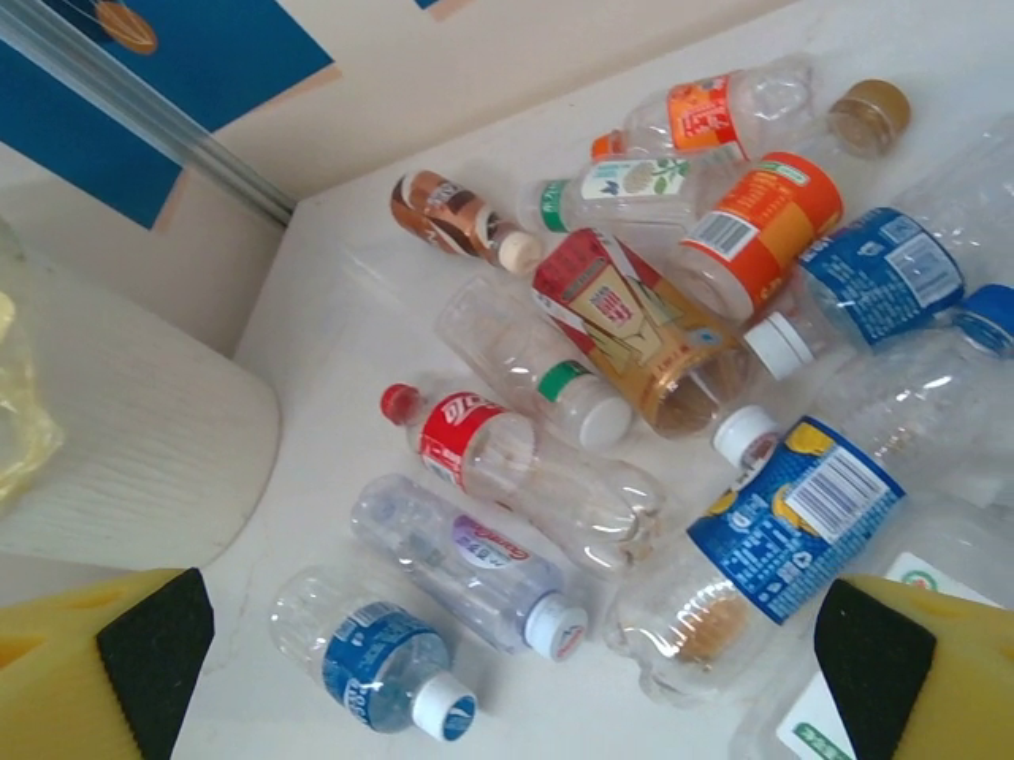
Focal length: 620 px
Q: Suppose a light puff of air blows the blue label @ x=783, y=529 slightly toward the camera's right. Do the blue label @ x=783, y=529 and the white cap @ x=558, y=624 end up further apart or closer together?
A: further apart
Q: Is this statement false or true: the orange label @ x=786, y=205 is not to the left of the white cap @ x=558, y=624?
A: true
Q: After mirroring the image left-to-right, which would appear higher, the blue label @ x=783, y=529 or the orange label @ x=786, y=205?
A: the orange label
